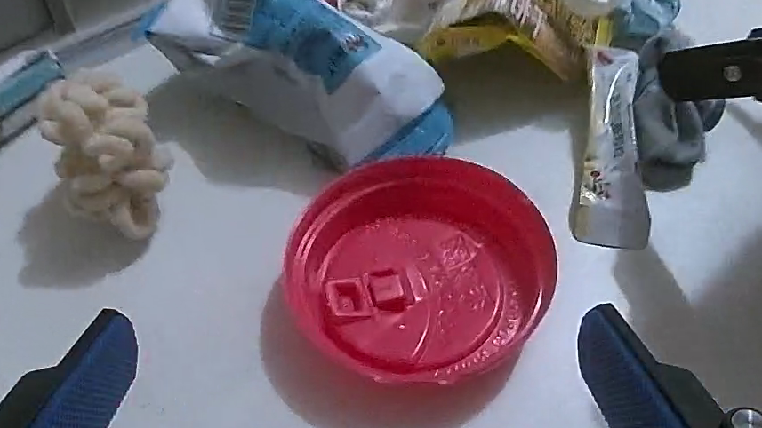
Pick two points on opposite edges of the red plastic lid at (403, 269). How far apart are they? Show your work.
Actual size ~ 8.7 cm
Edges: (282, 266), (558, 275)
Apparent size = sqrt((558 - 282)**2 + (275 - 266)**2) = 276 px
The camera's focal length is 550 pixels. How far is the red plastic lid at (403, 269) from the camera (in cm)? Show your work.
Depth = focal length * actual size / apparent size = 550 * 8.7 / 276 = 17.3 cm
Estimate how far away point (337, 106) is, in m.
0.207
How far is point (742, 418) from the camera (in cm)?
6.2
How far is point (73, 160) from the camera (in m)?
0.180
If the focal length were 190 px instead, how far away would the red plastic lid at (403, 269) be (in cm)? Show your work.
Depth = focal length * actual size / apparent size = 190 * 8.7 / 276 = 6.0 cm
